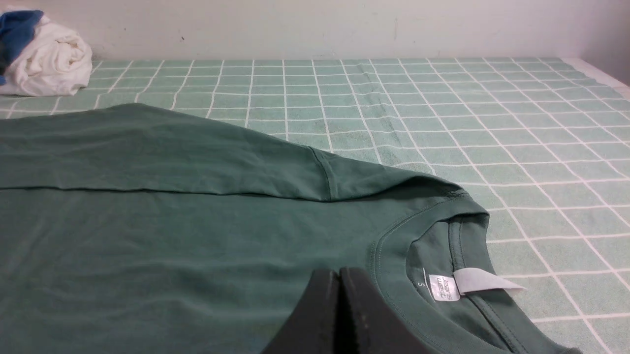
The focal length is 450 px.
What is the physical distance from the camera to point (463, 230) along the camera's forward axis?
1.214ft

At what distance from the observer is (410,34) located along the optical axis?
2.423 ft

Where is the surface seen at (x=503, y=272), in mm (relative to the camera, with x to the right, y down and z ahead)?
(133, 65, 334)

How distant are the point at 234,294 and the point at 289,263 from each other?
0.05 meters

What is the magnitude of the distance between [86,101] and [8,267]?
0.32 meters

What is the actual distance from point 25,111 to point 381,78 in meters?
0.48

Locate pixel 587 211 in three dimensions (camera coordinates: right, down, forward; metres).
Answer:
(0.235, 0.023, 0.401)

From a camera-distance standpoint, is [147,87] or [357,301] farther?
[147,87]

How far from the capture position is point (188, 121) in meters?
0.51

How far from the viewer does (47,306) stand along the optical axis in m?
0.30

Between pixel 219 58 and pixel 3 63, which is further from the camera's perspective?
pixel 219 58

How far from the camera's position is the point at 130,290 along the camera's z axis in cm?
31.3

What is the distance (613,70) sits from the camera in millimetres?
809

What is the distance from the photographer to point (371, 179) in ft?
1.37

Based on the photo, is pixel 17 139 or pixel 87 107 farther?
pixel 87 107

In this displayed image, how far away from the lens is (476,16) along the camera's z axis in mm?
727

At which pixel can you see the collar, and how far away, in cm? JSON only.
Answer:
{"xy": [419, 233], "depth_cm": 36.7}

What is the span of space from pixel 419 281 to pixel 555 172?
231 mm
